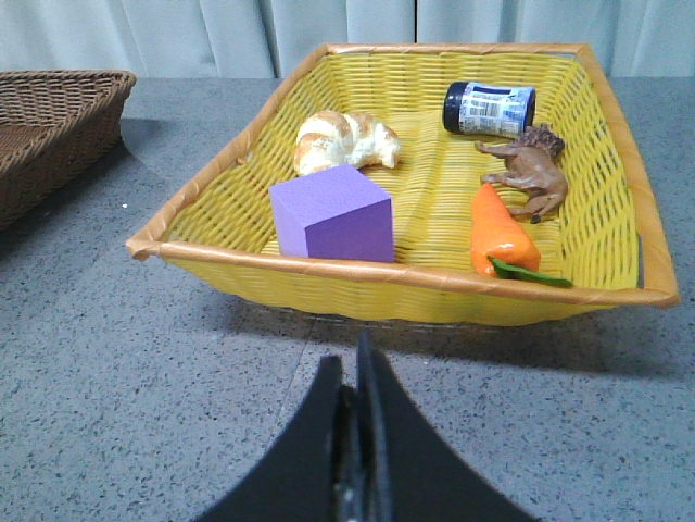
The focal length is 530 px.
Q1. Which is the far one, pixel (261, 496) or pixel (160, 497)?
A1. Pixel (160, 497).

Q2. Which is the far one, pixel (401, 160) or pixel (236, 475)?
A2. Pixel (401, 160).

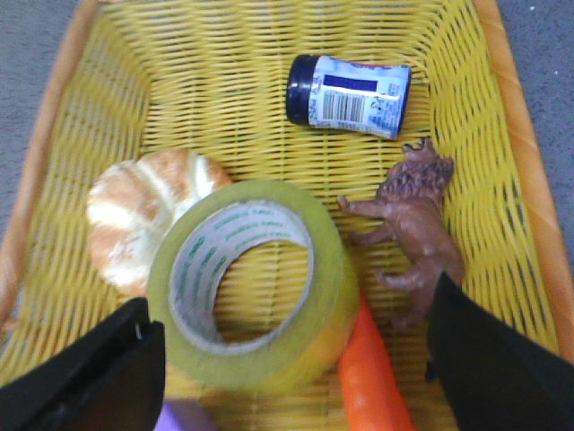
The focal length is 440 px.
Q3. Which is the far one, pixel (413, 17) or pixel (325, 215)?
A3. Pixel (413, 17).

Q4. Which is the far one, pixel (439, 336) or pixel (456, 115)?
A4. Pixel (456, 115).

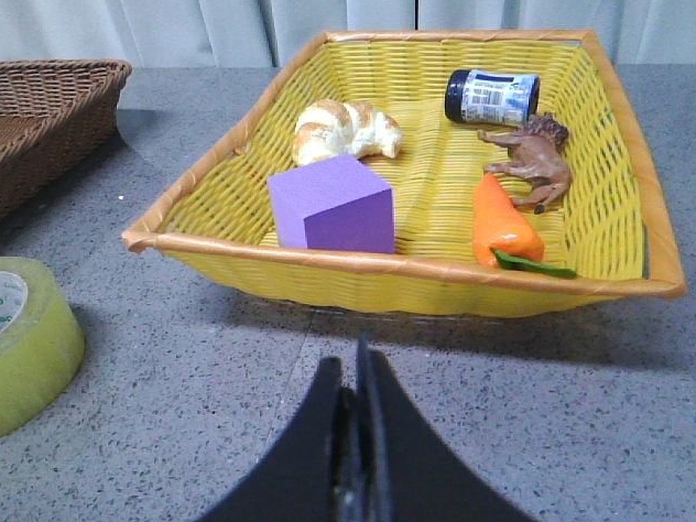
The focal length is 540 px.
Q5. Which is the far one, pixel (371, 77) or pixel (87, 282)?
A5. Pixel (371, 77).

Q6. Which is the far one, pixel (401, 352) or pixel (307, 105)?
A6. Pixel (307, 105).

